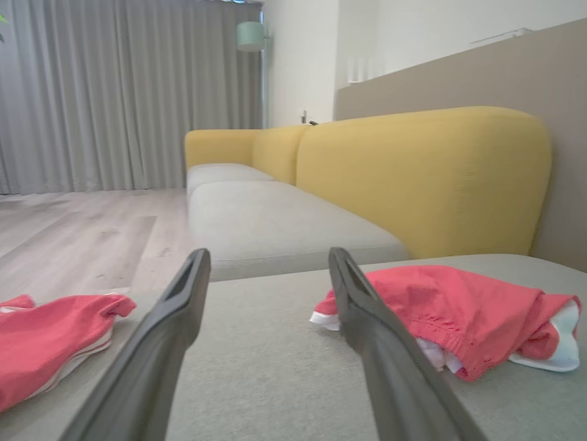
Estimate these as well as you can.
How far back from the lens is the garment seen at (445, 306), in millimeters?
278 millimetres
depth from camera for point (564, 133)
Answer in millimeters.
810 millimetres
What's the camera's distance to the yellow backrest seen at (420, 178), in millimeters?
847 millimetres
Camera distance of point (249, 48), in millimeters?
3297 millimetres
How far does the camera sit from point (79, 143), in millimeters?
3162 millimetres
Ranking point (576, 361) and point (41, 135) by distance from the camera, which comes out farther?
point (41, 135)
